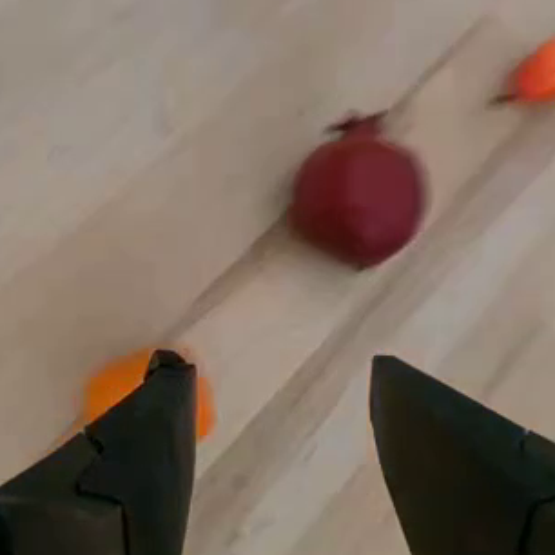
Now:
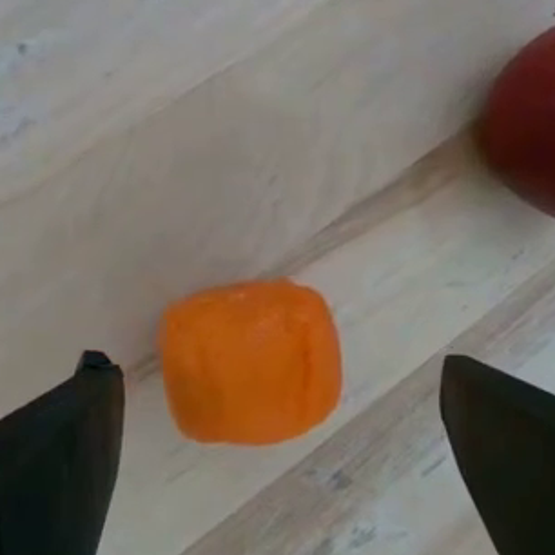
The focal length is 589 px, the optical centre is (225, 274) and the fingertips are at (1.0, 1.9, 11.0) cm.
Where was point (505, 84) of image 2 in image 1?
[300, 185]
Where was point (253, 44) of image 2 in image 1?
[123, 182]
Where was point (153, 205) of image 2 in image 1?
[72, 302]
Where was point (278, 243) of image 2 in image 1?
[166, 315]
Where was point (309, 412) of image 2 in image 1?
[198, 438]
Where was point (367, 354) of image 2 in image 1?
[240, 387]
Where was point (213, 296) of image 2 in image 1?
[120, 361]
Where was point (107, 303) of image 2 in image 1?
[51, 376]
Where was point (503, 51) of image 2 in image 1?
[301, 158]
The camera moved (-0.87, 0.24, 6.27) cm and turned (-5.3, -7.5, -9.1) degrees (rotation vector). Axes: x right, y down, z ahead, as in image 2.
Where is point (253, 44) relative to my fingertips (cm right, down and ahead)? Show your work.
Same point in image 1: (123, 182)
Lens distortion: small
Without the rotation = (123, 182) rotated by (5.3, 7.5, 9.1) degrees = (220, 118)
Parallax in y = 118 - 44 = 74 px
Pixels from centre = 118 - 274 = -156 px
Depth = (focal length · move down - pixels from centre · move ahead) / parallax = (589 · 0.24 - (-156) · 6.27) / 74 = (141.36 - (-978.12)) / 74 = 1119.48 / 74 = 15.1 cm
Right of the camera = (x - centre x) · depth / focal length = (253 - 225) · 15.1 / 589 = 0.7 cm
Down from the camera = (y - centre y) · depth / focal length = (44 - 274) · 15.1 / 589 = -5.9 cm
Offset = (right, down, depth) - fingertips = (0.7, -5.9, 15.1) - (1.0, 1.9, 11.0) = (-0.3, -7.8, 4.1) cm
Would the fingertips close on that exact spot? no
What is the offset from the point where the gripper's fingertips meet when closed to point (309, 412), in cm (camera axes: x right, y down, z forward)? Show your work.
Same point in image 1: (198, 438)
Lens distortion: small
Without the rotation = (198, 438) rotated by (5.3, 7.5, 9.1) degrees = (254, 381)
Parallax in x = 254 - 309 = -55 px
Pixels from centre = 254 - 225 = 29 px
Depth = (focal length · move right - pixels from centre · move ahead) / parallax = (589 · (-0.87) - 29 · 6.27) / (-55) = (-512.43 - 181.83) / (-55) = -694.26 / (-55) = 12.6 cm
Right of the camera = (x - centre x) · depth / focal length = (309 - 225) · 12.6 / 589 = 1.8 cm
Down from the camera = (y - centre y) · depth / focal length = (412 - 274) · 12.6 / 589 = 3.0 cm
Offset = (right, down, depth) - fingertips = (1.8, 3.0, 12.6) - (1.0, 1.9, 11.0) = (0.8, 1.1, 1.6) cm
Would the fingertips close on that exact spot? maybe
